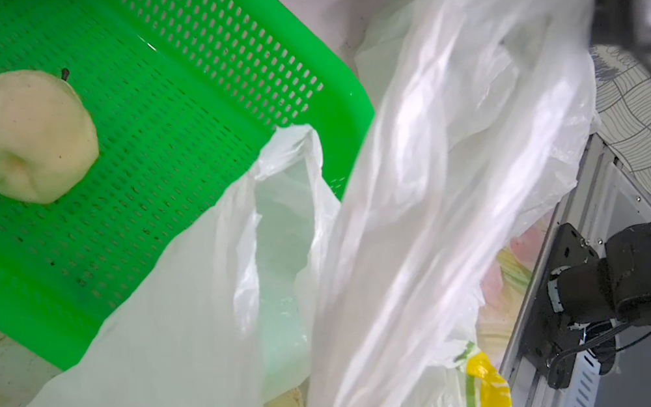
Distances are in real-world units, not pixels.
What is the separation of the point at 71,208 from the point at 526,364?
0.456 metres

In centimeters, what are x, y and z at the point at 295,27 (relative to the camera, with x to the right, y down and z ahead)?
(-2.2, -12.2, 33.9)

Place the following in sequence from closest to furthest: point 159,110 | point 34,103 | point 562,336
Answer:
point 34,103, point 159,110, point 562,336

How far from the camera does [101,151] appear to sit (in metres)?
0.332

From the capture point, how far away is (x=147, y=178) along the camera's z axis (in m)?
0.342

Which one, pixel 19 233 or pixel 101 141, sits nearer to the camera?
pixel 19 233

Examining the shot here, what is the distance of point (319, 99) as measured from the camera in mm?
360

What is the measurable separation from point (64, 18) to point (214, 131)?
0.136 meters

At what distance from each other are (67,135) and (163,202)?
0.291ft

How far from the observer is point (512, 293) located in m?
0.491

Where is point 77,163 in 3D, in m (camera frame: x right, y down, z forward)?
(-0.153, -0.022, 0.274)

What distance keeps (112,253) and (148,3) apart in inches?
7.46

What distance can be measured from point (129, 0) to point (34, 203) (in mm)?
170

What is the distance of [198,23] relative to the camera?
359mm

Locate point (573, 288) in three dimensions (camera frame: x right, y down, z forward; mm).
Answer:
(268, 87, 467)

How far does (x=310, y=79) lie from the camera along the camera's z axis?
0.355 m

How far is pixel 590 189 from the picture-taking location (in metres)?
0.640

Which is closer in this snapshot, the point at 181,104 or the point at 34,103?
the point at 34,103

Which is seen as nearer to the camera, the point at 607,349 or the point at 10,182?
the point at 10,182

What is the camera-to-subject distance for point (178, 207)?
345 millimetres

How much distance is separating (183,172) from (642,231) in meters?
0.424

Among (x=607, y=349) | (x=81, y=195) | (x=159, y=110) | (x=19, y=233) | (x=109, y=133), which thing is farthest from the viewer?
(x=607, y=349)

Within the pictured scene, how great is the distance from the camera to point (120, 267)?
0.310 m
